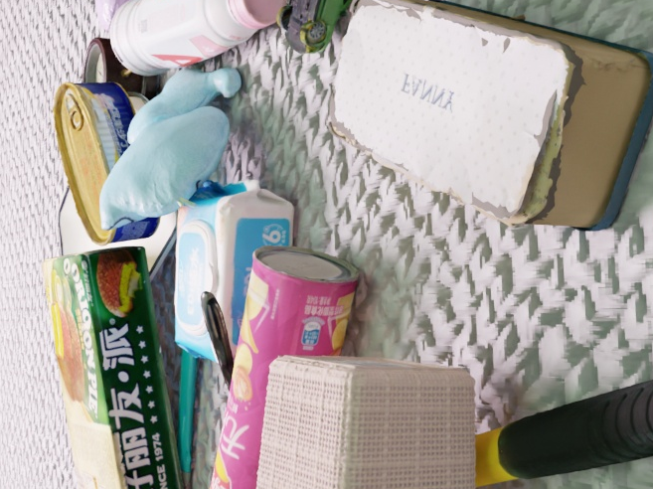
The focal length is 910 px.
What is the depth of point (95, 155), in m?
0.768
